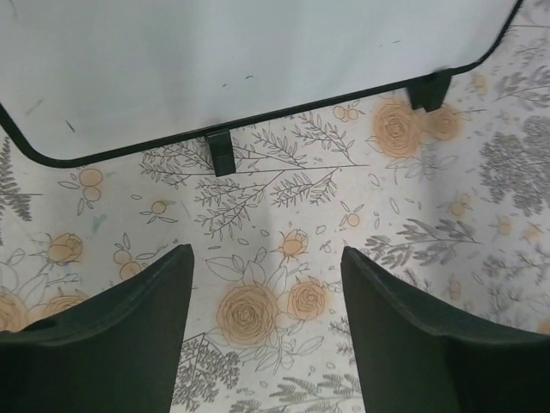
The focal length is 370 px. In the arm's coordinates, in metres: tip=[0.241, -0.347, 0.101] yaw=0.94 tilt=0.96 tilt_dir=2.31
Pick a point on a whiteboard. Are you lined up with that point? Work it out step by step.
Whiteboard: at (113, 75)
Where the gripper would land if lowered straight down: (231, 248)
Gap right in the picture ≈ -0.064 m
Gap up in the picture ≈ 0.079 m
Picture right, in the arm's axes = (cos(yaw), sin(yaw)) = (cos(0.94), sin(0.94)) = (0.590, 0.808)
Picture up, in the arm's axes = (-sin(yaw), cos(yaw)) = (-0.808, 0.590)
Move = gap right × picture right + gap up × picture up = -0.064 × (0.590, 0.808) + 0.079 × (-0.808, 0.590) = (-0.102, -0.005) m
Target = tip + move = (0.241, -0.347) + (-0.102, -0.005) = (0.139, -0.352) m
Distance to move = √((-0.102)² + (-0.005)²) = 0.102 m
Lined up (within 0.02 m)? 0.102 ≥ 0.02, so no
